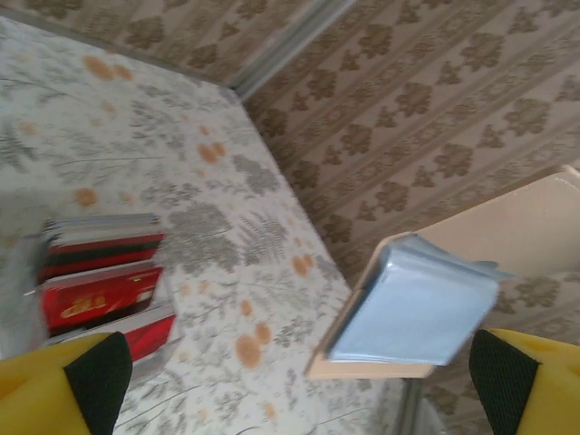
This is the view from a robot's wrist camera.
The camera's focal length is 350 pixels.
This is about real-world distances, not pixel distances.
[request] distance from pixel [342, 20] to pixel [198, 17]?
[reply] About 30.0 centimeters.
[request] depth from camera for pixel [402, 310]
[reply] About 17.7 centimeters.
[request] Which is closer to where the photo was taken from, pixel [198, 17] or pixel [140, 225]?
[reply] Pixel [140, 225].
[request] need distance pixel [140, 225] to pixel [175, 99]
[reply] About 35.9 centimeters.
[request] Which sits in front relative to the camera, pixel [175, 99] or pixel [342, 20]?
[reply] Pixel [175, 99].
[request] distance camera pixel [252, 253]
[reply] About 51.6 centimeters.
